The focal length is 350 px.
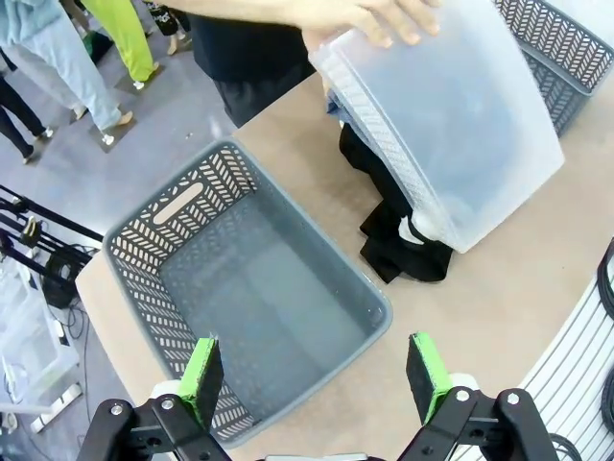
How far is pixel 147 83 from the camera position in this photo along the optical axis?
6.770 ft

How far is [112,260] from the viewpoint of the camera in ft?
1.284

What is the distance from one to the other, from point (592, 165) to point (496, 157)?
31.2 centimetres

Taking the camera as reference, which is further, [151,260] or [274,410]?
[151,260]

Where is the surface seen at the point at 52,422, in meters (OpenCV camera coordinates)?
(-1.314, 0.984, 1.266)

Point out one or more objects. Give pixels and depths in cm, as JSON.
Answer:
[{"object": "basket", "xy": [250, 289], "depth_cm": 47.0}, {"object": "bin", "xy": [460, 126], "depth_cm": 31.7}]

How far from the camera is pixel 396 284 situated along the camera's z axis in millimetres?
443

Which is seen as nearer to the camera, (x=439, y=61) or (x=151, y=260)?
(x=439, y=61)

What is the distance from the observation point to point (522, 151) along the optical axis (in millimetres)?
340

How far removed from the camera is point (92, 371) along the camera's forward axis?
1.346 m

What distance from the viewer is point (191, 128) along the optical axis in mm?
1797

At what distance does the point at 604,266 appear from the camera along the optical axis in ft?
1.627

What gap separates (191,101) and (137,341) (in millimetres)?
1756

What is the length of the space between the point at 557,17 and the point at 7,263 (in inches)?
105.00

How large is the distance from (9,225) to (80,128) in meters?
1.518

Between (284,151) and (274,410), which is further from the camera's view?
(284,151)

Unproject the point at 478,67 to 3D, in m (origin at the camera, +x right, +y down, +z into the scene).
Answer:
(0.177, -0.169, 0.296)

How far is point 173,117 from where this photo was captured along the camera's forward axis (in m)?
1.865
